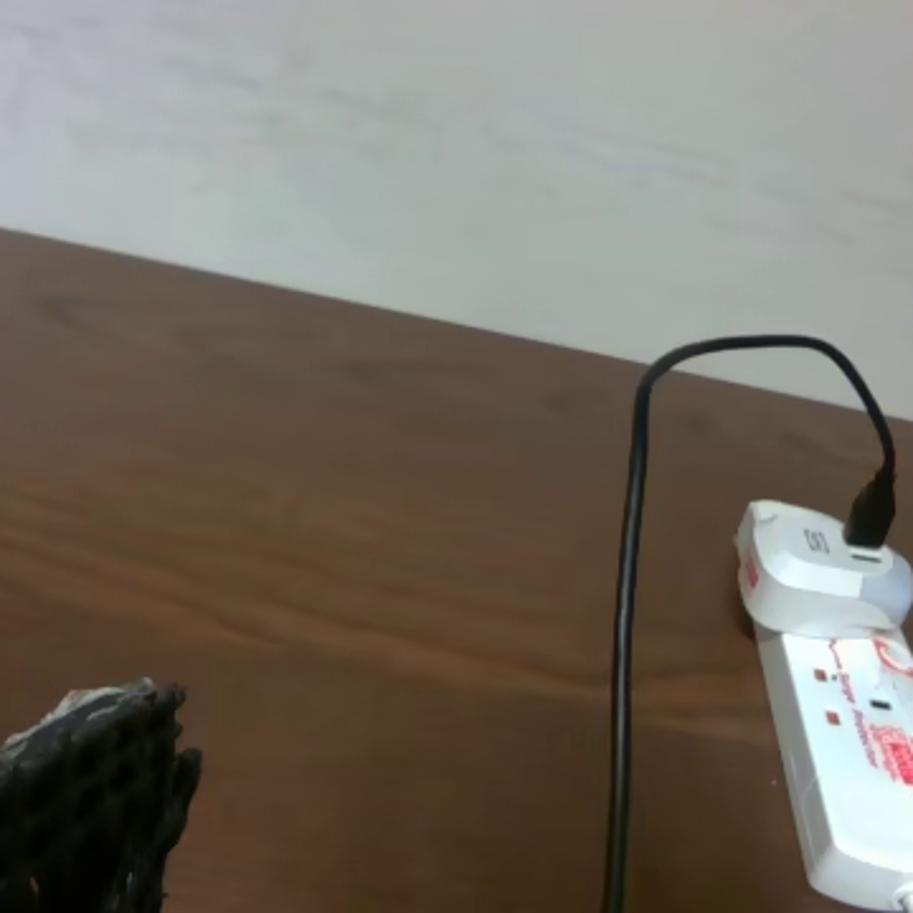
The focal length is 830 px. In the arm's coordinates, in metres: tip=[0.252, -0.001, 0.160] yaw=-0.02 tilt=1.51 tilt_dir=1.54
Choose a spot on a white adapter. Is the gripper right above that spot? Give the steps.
White adapter: at (901, 853)
Spot straight below the gripper: below the picture
Offset right in the picture ≈ 0.135 m
Offset up in the picture ≈ 0.106 m
Picture right, in the arm's axes = (cos(yaw), sin(yaw)) = (cos(-0.02), sin(-0.02)) = (1.000, -0.020)
Picture up, in the arm's axes = (-sin(yaw), cos(yaw)) = (0.020, 1.000)
Move = offset right · picture right + offset up · picture up = 0.135 · (1.000, -0.020) + 0.106 · (0.020, 1.000) = (0.137, 0.103) m
Target = tip + move = (0.252, -0.001) + (0.137, 0.103) = (0.389, 0.102) m
Length of the move = √(0.137² + 0.103²) = 0.171 m
Lined up (within 0.02 m)? 0.171 ≥ 0.02, so no
